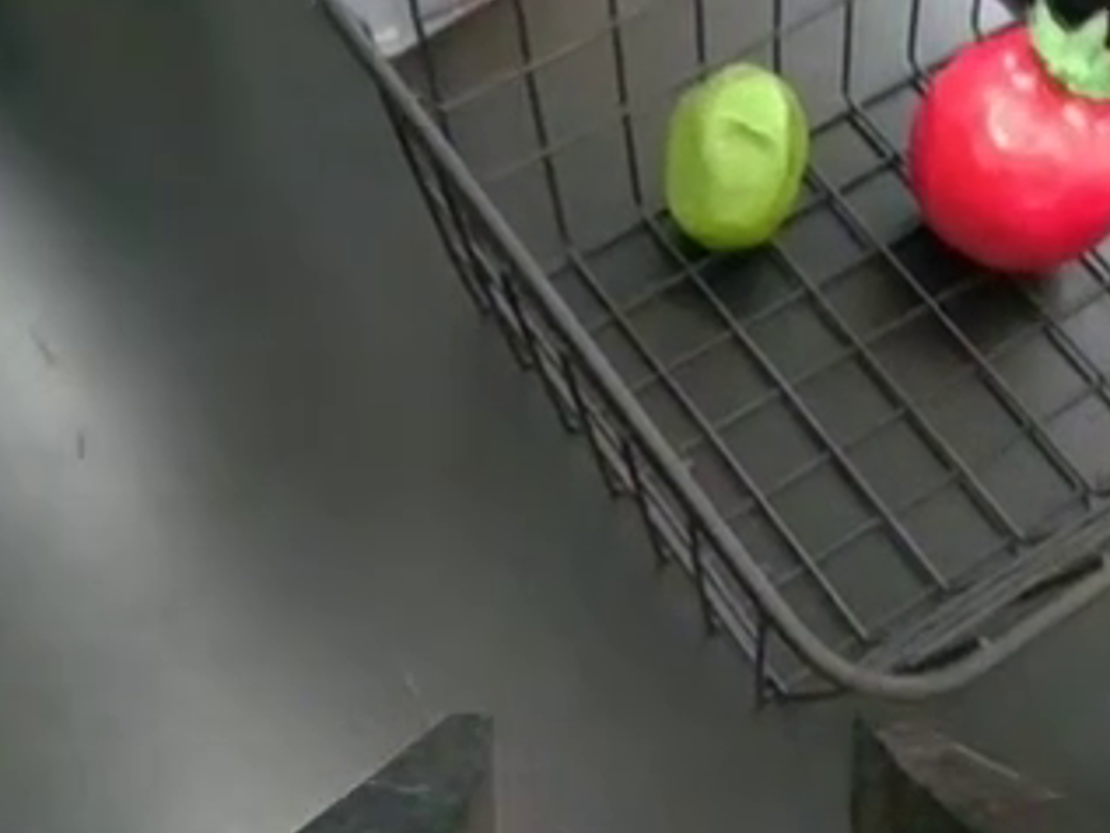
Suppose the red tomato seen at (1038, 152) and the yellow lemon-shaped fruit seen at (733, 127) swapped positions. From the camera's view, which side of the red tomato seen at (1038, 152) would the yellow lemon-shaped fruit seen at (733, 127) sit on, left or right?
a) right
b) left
a) right
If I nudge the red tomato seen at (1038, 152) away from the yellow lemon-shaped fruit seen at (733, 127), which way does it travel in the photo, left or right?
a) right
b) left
a) right
